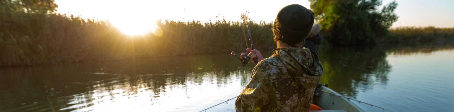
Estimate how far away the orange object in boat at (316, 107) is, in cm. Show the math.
Endpoints: (309, 108), (322, 109)
True span ≈ 17.6 cm
Span in the image = sqrt((322 - 309)^2 + (109 - 108)^2) = 13 px
Focal length ≈ 270 px
Depth = focal length * true span / span in the image = 270 * 17.6 / 13 = 365.5 cm
